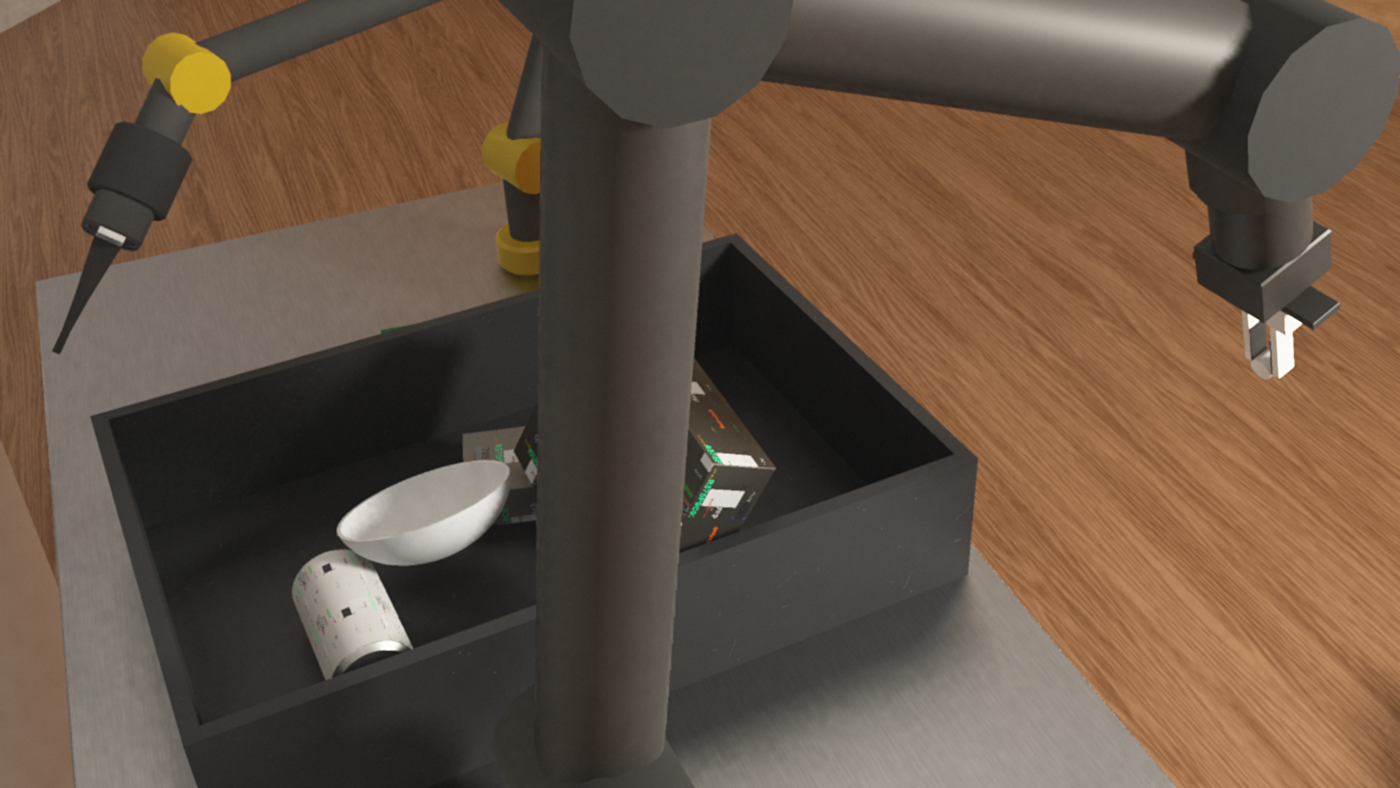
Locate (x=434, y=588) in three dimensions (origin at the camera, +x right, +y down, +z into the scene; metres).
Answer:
(-0.216, 0.158, 1.230)

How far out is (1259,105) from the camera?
773 millimetres

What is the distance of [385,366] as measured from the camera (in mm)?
1332

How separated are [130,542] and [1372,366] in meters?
2.08

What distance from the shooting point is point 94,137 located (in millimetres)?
3422

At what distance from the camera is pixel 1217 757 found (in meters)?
1.85

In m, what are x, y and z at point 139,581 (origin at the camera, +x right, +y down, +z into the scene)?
(-0.399, 0.134, 1.076)

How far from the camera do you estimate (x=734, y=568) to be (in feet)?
3.59

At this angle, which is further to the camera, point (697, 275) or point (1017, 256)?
point (1017, 256)

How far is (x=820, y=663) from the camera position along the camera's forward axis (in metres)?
1.15

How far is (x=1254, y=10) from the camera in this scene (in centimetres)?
79.6

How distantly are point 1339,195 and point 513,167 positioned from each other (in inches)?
80.59

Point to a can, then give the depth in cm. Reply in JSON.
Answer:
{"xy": [347, 613], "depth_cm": 111.5}

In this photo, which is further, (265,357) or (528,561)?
(265,357)

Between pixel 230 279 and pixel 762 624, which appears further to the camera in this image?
pixel 230 279

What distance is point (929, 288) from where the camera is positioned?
276.1 cm

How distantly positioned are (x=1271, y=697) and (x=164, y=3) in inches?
133.64

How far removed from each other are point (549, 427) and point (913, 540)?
475 millimetres
